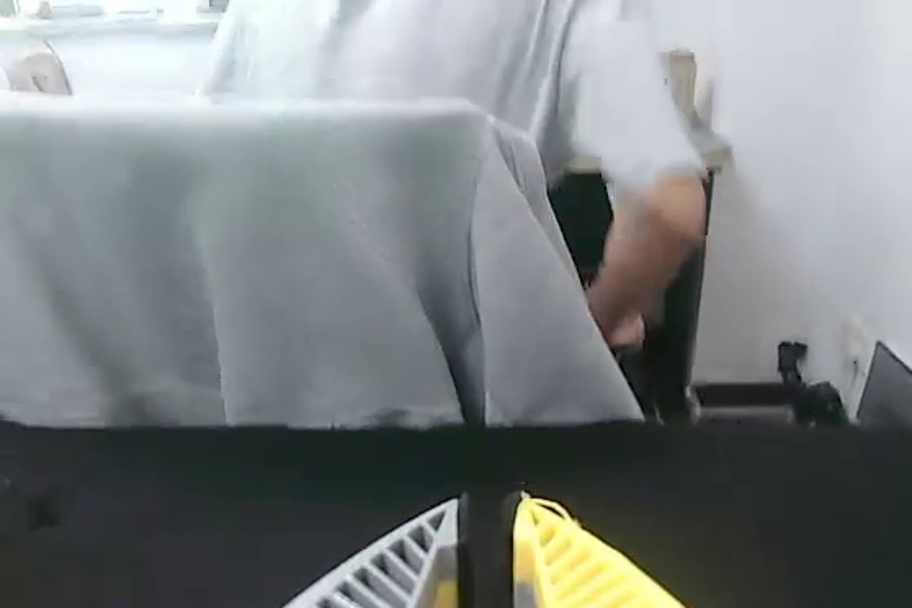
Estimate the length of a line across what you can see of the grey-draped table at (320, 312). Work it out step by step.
Real size ≈ 23.1 cm
Edges: (320, 103), (320, 427)
Size in pixels = 427 - 103 = 324 px
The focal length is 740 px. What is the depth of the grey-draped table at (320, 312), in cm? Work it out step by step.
Depth = focal length × real size / size in pixels = 740 × 23.1 / 324 = 52.8 cm
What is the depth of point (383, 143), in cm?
47.3
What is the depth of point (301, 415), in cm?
56.0
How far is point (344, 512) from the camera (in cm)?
49.2
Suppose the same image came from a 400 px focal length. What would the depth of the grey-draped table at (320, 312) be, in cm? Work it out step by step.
Depth = focal length × real size / size in pixels = 400 × 23.1 / 324 = 28.5 cm
